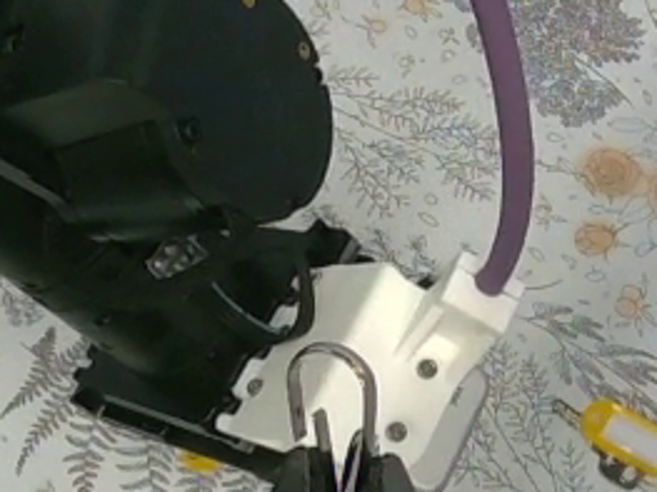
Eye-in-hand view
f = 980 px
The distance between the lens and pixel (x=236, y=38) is 0.219 metres.
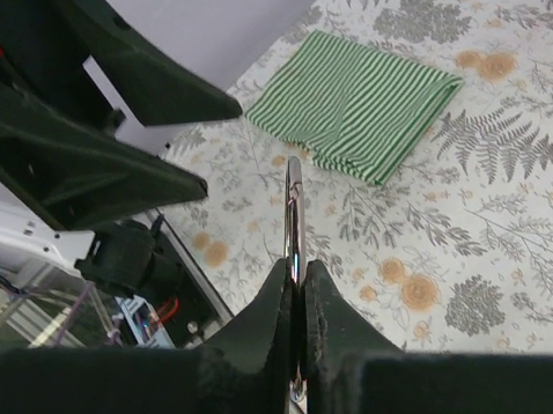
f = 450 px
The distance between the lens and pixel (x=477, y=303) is 0.450 metres.
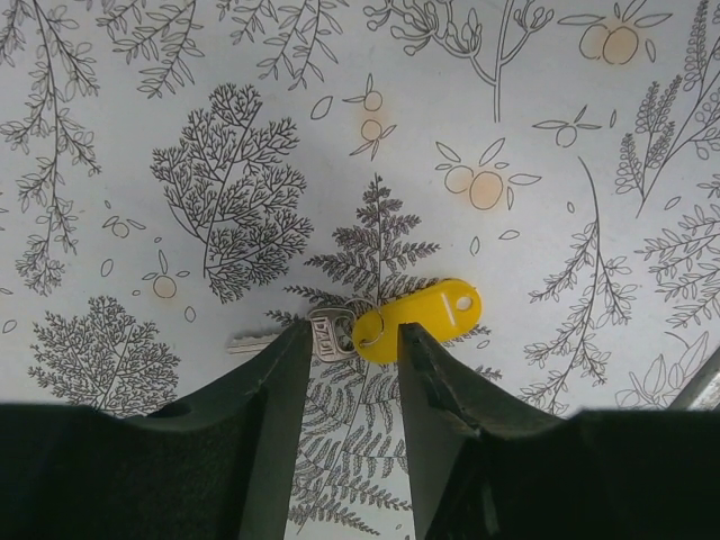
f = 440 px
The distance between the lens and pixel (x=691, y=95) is 0.136 metres.
